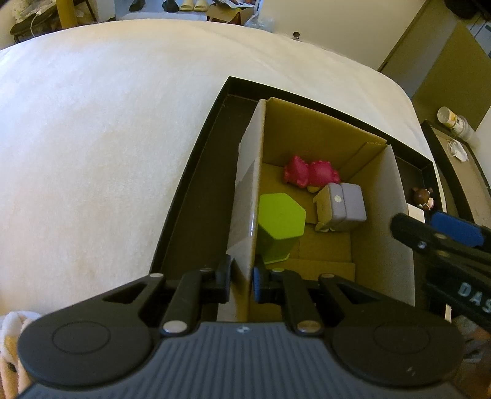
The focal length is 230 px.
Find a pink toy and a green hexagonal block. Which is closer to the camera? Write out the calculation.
Pink toy: pixel (316, 175), depth ≈ 23.7 cm
Green hexagonal block: pixel (280, 218), depth ≈ 18.7 cm
Comparison: 18.7 < 23.7
Closer: green hexagonal block
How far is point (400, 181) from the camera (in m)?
0.190
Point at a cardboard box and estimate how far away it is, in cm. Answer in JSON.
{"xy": [218, 13], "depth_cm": 96.5}
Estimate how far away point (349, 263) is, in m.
0.237
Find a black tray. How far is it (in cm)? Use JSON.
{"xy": [193, 240], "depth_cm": 22.8}
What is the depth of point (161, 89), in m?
0.296
